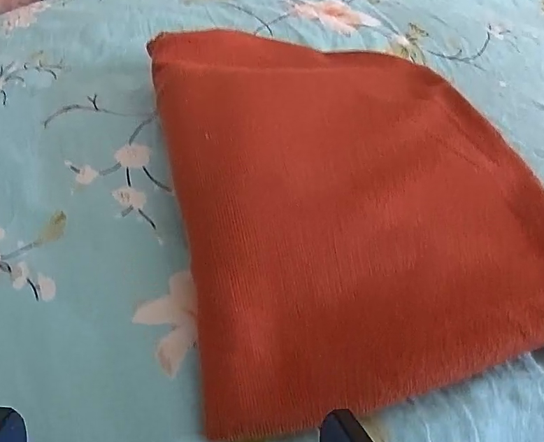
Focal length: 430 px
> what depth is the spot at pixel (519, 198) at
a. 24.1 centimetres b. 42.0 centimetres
a
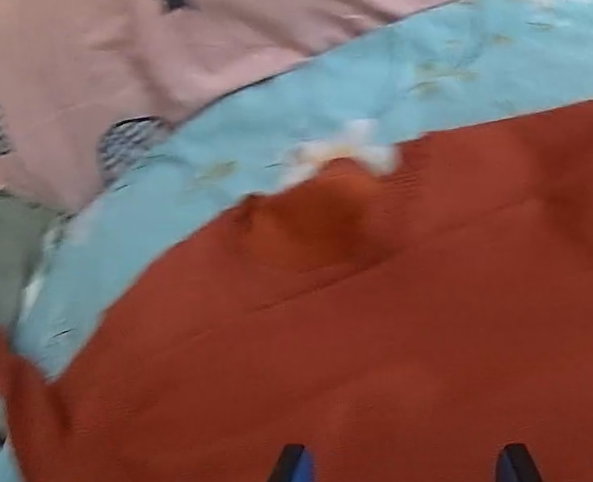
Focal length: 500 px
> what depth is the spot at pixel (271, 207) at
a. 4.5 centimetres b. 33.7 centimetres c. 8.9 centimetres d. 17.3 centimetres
b
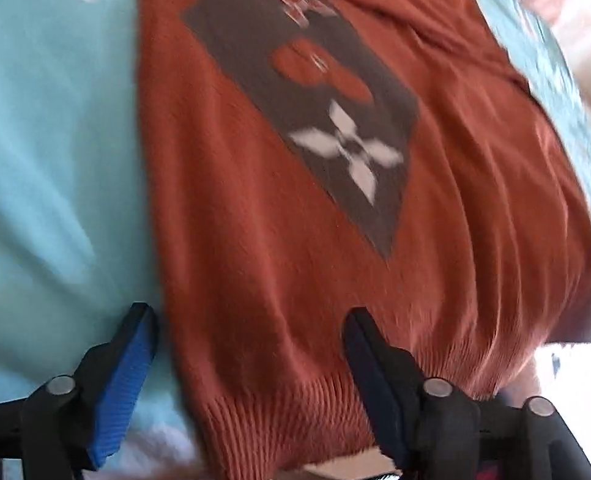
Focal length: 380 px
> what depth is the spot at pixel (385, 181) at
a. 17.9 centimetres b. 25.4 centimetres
a
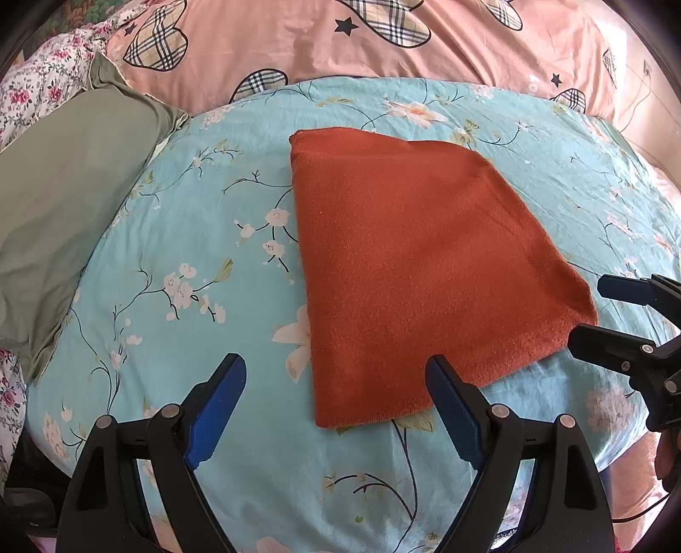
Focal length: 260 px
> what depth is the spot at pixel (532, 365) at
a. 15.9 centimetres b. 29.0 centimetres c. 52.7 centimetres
a
